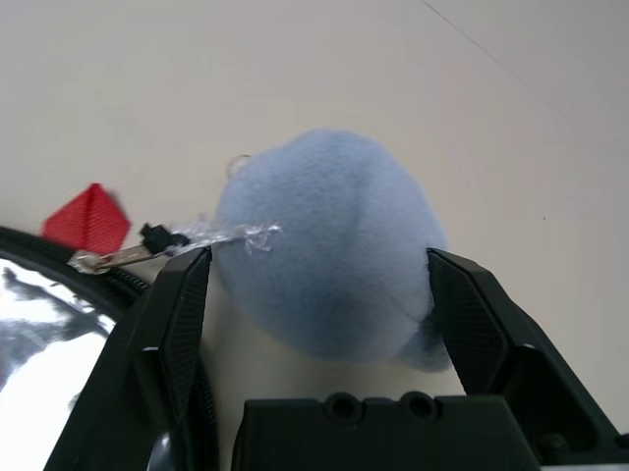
the surface at x=139, y=437 camera distance (cm) = 8
the surface at x=578, y=419-to-surface at x=430, y=340 depth gap (cm) = 8
the surface at x=296, y=334 distance from lens (cm) = 16
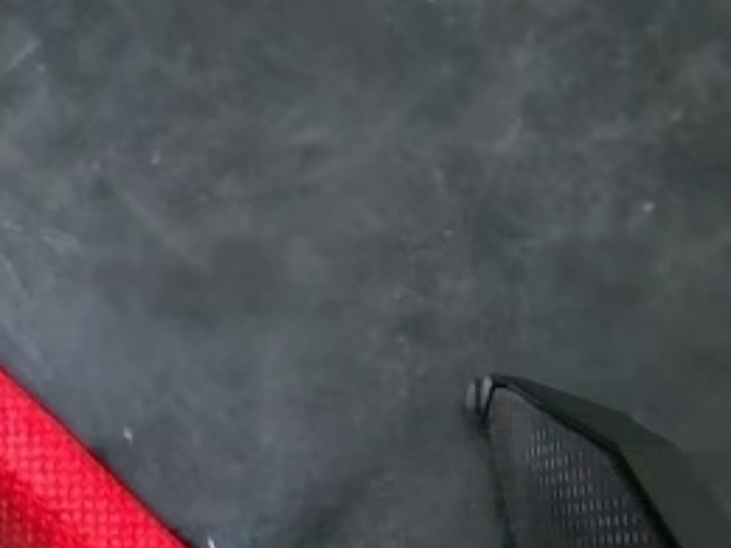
the surface at x=504, y=46 camera distance (cm) = 15
the surface at x=71, y=82 distance from lens (cm) = 14
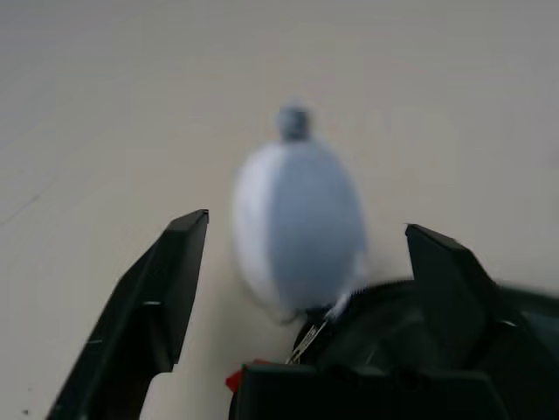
the surface at x=50, y=391 camera distance (cm) = 19
